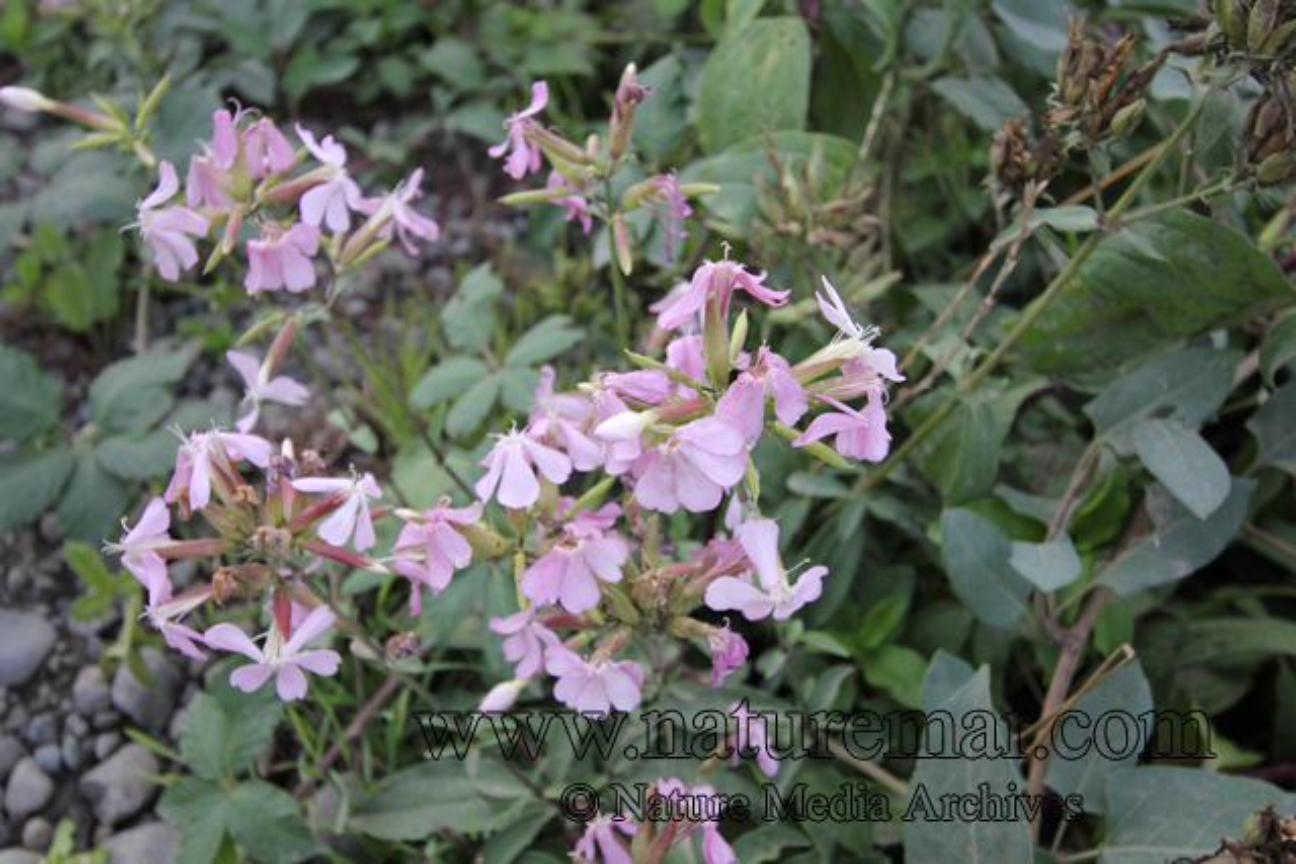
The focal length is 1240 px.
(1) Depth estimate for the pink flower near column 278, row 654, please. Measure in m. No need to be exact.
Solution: About 0.23 m.
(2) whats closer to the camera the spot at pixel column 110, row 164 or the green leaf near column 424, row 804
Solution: The nearer one is the green leaf near column 424, row 804.
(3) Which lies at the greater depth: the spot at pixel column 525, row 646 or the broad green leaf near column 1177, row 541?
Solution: The broad green leaf near column 1177, row 541, it's more distant.
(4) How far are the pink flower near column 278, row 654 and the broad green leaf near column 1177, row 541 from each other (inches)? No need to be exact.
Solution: I get 8 in.
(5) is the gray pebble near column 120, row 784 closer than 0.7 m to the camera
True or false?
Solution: true
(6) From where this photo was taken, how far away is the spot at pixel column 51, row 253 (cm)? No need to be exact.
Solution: I'd estimate 40 cm.
